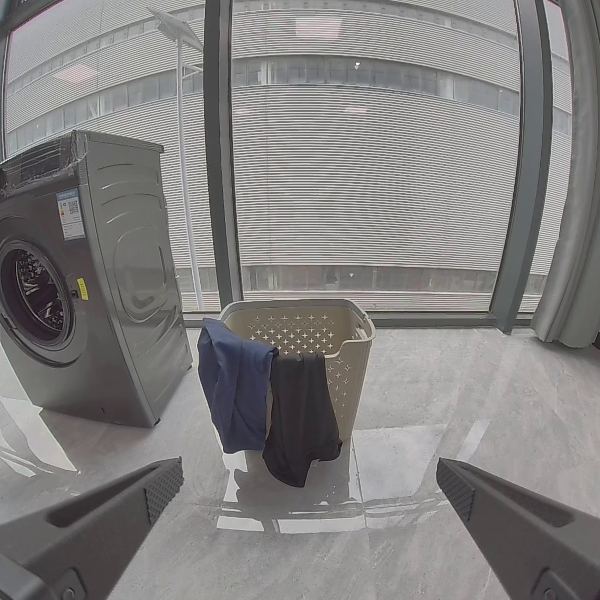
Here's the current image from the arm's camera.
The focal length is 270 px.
For the beige laundry basket @ (335, 328) to reach the location of the black garment @ (303, 435), what distances along the camera's left/right, up/down and forward/back are needed? I need it in centimeters. A rough figure will do. Count left and down and forward as positive. -> [10, 25, -21]
is the black garment @ (303, 435) more than 20 centimeters across -> No.
Would a person carrying the grey washing machine @ (63, 226) over to the beige laundry basket @ (335, 328) have to move it toward the right or the left side of the photo? -> right
If the grey washing machine @ (63, 226) is the reference, is the beige laundry basket @ (335, 328) farther from the camera or closer? -> farther
To get to the grey washing machine @ (63, 226), does the beige laundry basket @ (335, 328) need to travel up or down in the frame? -> up
Using the blue garment @ (233, 364) as the anchor, say whether the beige laundry basket @ (335, 328) is right or left of it in the image. -> right
With respect to the camera, is the blue garment @ (233, 364) moved farther or closer when it's brought to the beige laundry basket @ (335, 328)? -> farther
Within the camera frame, is the grey washing machine @ (63, 226) situated up or down from the blue garment @ (233, 364)? -> up
